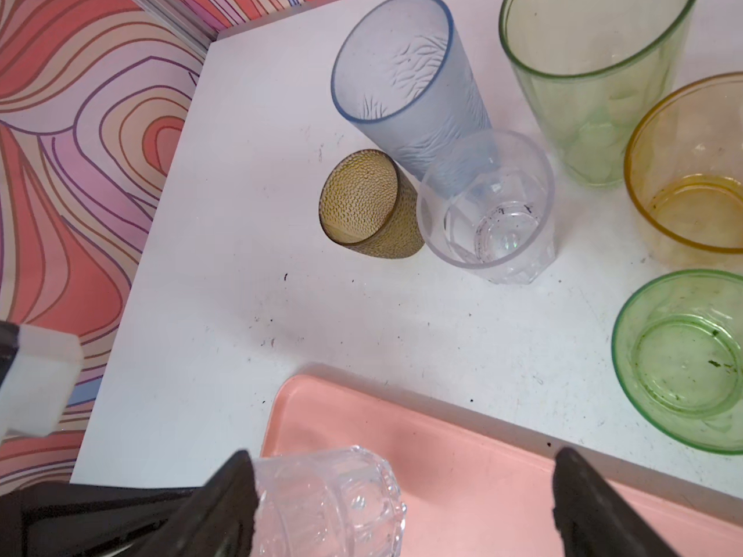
Q: how far left right up down to get on the salmon-pink plastic tray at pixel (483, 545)
(Unit: millimeters) No need to be exact. Say it as you would aloud.
A: Sixty millimetres right, one hundred ninety-four millimetres down.
Q: if the hand moves 190 millimetres straight ahead, does it still fall short of the salmon-pink plastic tray
A: No.
